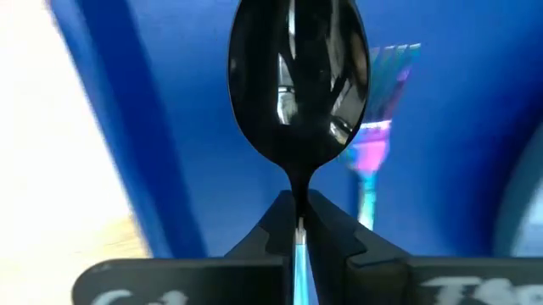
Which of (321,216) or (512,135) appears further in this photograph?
(512,135)

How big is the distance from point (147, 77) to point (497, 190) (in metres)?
0.22

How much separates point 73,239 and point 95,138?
65mm

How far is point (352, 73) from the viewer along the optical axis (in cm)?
8.6

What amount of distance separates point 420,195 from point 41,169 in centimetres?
21.4

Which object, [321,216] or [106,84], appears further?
[106,84]

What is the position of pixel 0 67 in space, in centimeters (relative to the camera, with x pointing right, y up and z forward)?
(-12.2, 3.9, 12.2)

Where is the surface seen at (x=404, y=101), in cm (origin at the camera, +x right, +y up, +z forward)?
(7.0, 2.9, 14.7)

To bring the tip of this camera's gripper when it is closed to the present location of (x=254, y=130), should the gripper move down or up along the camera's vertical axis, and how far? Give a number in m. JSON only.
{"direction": "up", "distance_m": 0.027}

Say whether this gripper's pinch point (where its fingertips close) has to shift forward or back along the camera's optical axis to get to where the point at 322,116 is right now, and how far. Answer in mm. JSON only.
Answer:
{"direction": "back", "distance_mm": 21}

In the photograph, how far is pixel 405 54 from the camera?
139 mm

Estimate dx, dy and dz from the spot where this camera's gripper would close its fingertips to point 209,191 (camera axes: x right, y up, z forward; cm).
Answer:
(-4.6, -0.1, 4.4)

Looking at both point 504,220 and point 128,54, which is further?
point 504,220

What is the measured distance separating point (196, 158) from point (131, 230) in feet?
0.20

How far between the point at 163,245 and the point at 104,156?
0.181ft

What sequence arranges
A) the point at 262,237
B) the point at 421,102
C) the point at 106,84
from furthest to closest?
1. the point at 421,102
2. the point at 106,84
3. the point at 262,237

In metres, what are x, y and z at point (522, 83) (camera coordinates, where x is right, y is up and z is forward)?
(0.140, 0.041, 0.153)

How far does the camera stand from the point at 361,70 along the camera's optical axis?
0.09 metres

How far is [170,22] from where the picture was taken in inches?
4.82

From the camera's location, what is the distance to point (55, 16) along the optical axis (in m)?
0.10

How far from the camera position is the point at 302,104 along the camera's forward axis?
0.287ft

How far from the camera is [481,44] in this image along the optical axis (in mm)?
143

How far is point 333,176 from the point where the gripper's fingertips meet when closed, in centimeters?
5.4

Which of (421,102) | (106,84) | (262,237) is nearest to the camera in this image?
(262,237)

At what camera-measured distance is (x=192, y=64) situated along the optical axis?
5.13 inches

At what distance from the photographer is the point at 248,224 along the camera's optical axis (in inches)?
6.45

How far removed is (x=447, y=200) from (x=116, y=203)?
20.0 centimetres
